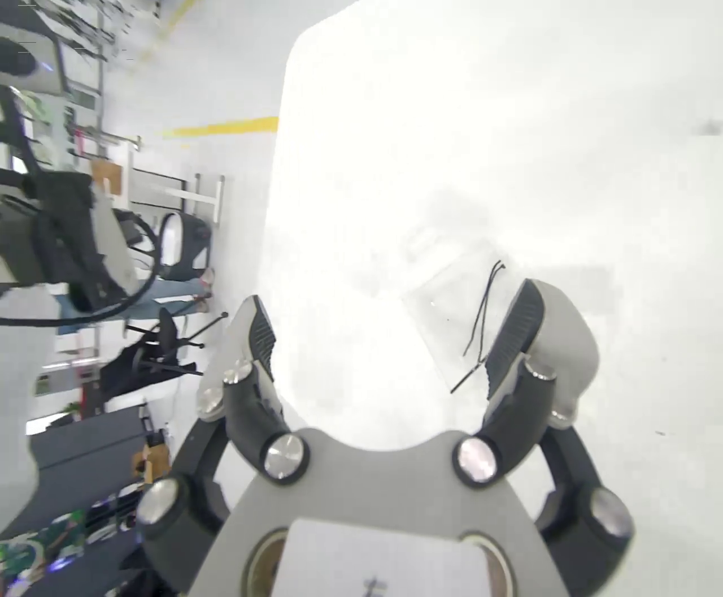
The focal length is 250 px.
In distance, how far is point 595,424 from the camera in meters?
0.17

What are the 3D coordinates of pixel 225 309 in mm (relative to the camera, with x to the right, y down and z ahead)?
(-1411, 271, 2241)

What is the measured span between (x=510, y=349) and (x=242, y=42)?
3.03m

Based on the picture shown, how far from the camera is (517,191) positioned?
206mm

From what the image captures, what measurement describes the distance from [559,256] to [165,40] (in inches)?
216.63

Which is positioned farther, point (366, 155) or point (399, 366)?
point (366, 155)

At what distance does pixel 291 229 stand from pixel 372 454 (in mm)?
397

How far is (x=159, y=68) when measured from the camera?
139.52 inches

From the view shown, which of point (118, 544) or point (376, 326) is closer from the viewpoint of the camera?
point (376, 326)

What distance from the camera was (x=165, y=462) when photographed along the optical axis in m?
3.06

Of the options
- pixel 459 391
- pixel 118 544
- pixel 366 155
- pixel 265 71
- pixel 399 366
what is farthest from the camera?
pixel 118 544

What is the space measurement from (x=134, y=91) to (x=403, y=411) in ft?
21.18

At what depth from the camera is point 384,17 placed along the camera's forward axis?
0.967 ft

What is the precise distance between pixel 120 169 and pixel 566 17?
2.96 m

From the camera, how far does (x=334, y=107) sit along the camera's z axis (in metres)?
0.35

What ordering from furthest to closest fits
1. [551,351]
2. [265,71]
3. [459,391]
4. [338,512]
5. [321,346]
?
[265,71] > [321,346] > [459,391] > [551,351] > [338,512]

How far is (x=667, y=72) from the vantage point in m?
0.15

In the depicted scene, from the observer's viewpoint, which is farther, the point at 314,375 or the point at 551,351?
the point at 314,375

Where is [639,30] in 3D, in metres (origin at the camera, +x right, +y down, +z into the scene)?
(0.166, -0.160, 0.160)

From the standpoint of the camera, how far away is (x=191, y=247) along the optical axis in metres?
2.28

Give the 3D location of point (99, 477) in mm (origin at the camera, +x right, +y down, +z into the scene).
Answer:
(-3326, 2318, 2913)

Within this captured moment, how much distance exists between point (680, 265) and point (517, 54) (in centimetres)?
19.6

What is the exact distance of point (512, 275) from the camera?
208 mm
